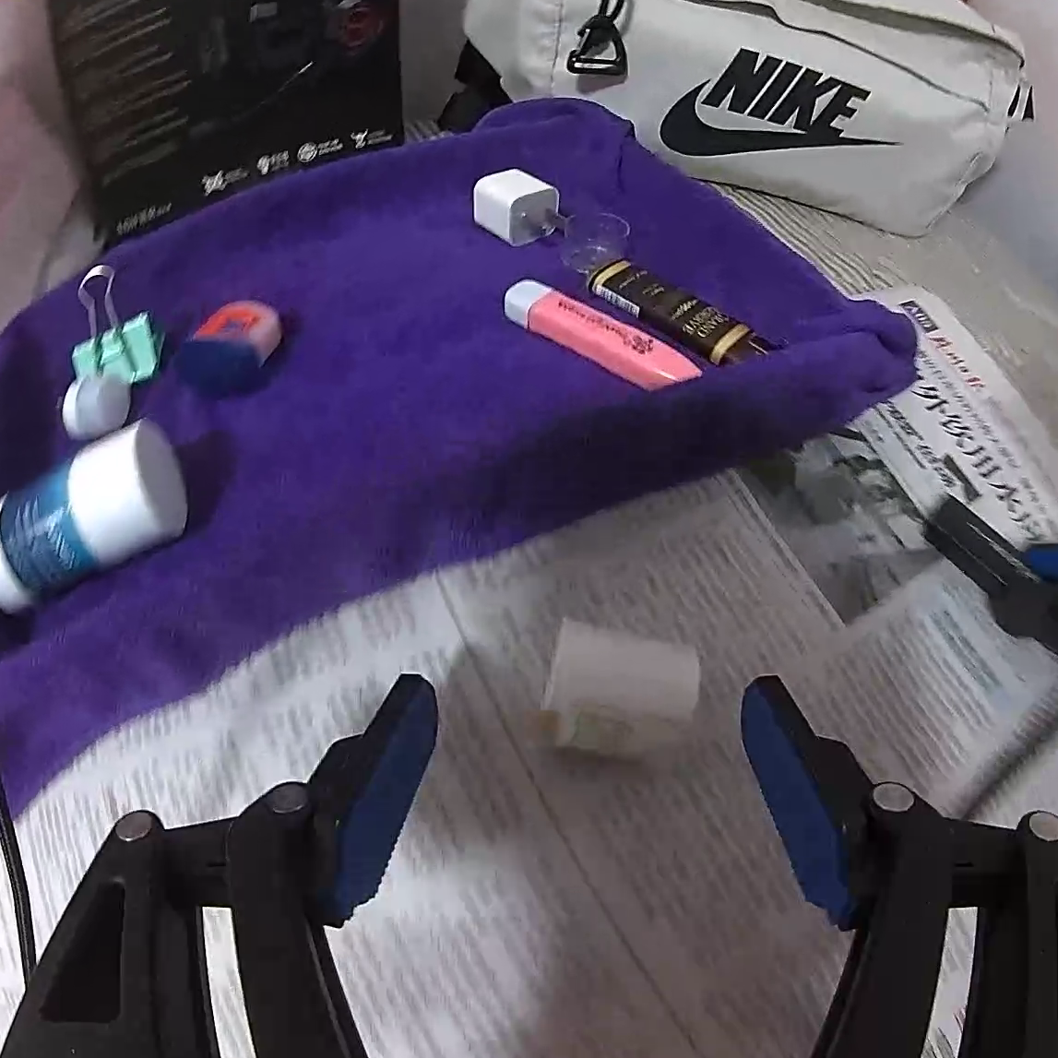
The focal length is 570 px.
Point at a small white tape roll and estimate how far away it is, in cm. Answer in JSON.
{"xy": [621, 695], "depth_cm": 10.4}
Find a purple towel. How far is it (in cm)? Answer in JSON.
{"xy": [415, 433], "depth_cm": 16.9}
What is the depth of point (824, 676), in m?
0.146
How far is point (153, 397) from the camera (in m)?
0.168
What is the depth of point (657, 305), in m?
0.198
